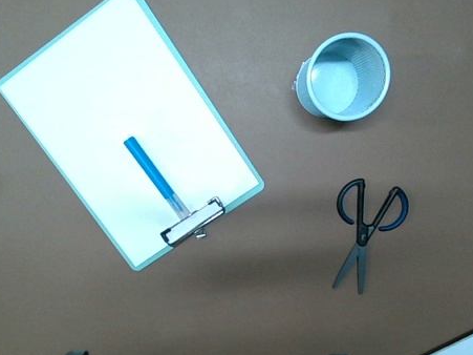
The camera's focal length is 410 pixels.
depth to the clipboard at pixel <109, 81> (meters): 0.53
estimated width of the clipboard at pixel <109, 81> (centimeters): 22
